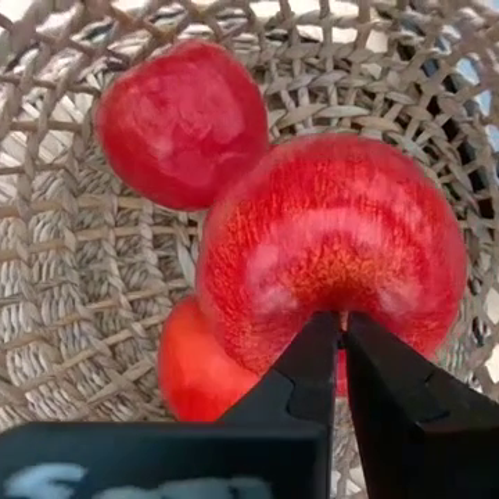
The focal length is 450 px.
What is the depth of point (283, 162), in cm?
11.8
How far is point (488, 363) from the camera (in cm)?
26.9
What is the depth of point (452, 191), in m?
0.29
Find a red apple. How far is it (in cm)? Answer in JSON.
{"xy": [182, 111], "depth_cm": 18.9}
